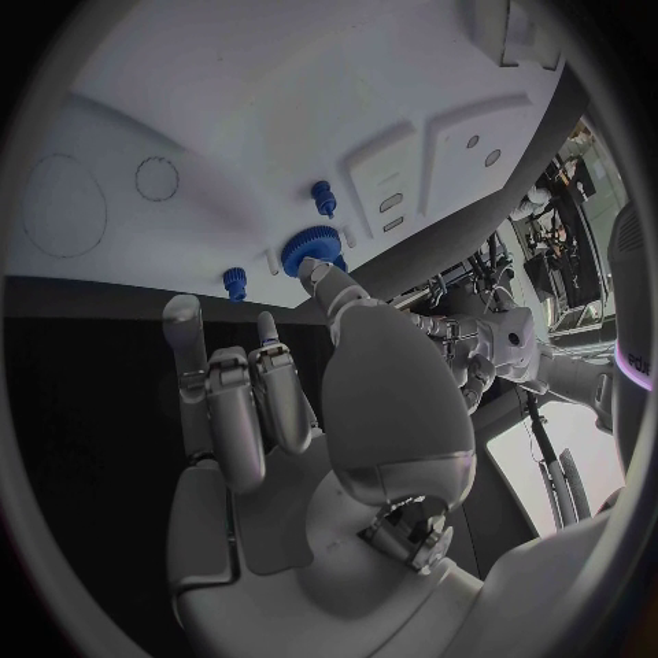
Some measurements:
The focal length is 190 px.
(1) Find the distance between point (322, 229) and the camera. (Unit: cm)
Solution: 15.6 cm.
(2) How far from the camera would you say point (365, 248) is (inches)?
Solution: 9.0 in.
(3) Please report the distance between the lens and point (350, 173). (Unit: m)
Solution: 0.106 m.
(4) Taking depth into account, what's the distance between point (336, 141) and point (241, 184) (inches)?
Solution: 2.3 in.
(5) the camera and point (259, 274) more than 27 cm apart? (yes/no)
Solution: No.
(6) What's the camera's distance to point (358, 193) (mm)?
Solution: 125 mm.
